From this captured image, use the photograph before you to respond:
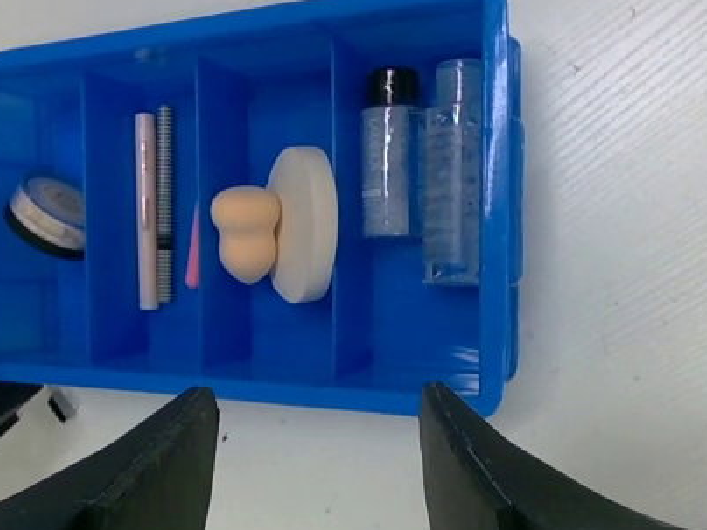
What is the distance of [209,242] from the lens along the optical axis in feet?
1.31

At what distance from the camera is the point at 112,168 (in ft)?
1.45

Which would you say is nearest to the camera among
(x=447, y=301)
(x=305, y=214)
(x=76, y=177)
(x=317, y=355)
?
(x=305, y=214)

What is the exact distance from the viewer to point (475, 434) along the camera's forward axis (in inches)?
4.27

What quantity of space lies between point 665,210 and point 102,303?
0.33 metres

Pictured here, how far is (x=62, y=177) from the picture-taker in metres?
0.49

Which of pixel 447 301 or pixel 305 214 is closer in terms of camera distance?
pixel 305 214

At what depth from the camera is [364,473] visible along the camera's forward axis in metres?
0.41

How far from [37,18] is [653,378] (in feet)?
1.57

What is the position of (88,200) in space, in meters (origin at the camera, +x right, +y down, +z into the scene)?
(-0.163, -0.040, 0.424)

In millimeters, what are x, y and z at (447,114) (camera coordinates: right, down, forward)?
(47, -76, 358)

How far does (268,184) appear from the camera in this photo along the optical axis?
40.5 centimetres

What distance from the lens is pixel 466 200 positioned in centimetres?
35.3

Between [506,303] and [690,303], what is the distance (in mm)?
112

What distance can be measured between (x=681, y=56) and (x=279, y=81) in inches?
8.75

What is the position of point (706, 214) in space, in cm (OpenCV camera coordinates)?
(17.7, -2.5, 35.0)

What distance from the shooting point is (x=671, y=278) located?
355mm

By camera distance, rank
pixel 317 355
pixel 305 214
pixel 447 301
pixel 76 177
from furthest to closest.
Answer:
1. pixel 76 177
2. pixel 317 355
3. pixel 447 301
4. pixel 305 214

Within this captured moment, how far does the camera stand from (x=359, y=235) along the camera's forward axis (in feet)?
1.25

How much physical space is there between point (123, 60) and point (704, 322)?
340mm

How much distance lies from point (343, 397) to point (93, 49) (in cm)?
23.2

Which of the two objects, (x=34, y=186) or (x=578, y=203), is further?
(x=34, y=186)

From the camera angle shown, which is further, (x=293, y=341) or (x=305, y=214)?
(x=293, y=341)
